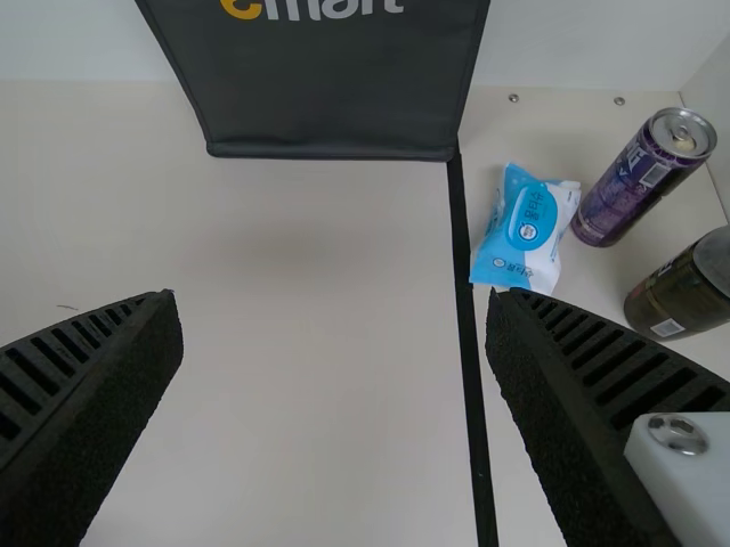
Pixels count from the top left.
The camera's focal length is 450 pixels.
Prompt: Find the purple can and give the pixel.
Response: x=638, y=179

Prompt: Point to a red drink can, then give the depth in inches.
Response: I don't see a red drink can.

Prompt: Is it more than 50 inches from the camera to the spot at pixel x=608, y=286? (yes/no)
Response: No.

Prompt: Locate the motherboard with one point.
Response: I'd need a view that shows the motherboard, and this one doesn't.

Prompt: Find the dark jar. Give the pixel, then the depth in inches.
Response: x=689, y=284, 14.8 inches

